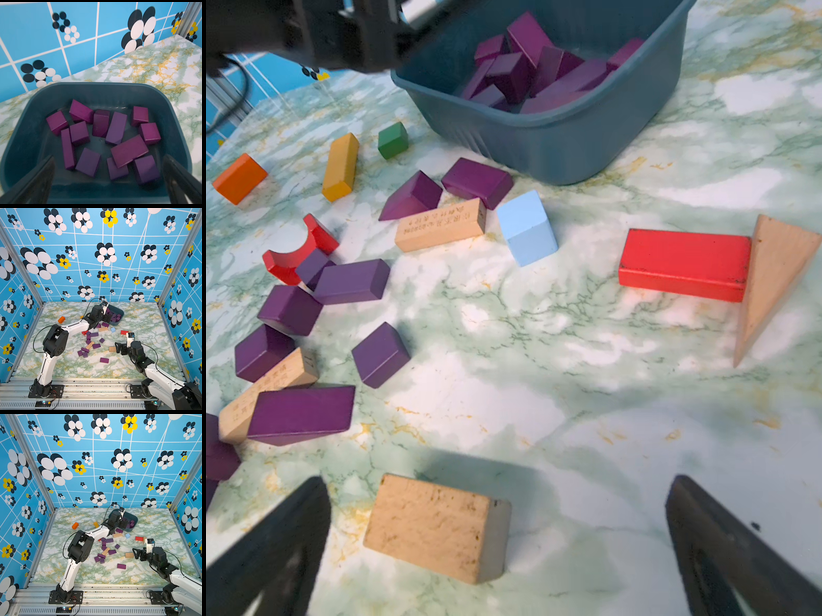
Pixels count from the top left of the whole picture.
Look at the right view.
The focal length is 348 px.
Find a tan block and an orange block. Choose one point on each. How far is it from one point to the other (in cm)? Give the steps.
Tan block: at (433, 526), depth: about 15.1 cm
Orange block: at (238, 179), depth: about 45.7 cm
Gap in the image plane: about 38.6 cm
Depth gap = 45.7 - 15.1 = 30.6 cm
Distance = sqrt(gap in the image plane^2 + depth gap^2) = sqrt(38.6^2 + 30.6^2) = 49.3 cm
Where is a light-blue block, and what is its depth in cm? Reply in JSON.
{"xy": [525, 226], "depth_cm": 21.8}
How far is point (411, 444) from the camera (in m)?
0.205
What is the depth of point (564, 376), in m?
0.193
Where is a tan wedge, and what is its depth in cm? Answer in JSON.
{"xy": [775, 271], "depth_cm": 15.3}
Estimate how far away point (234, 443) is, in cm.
25.0
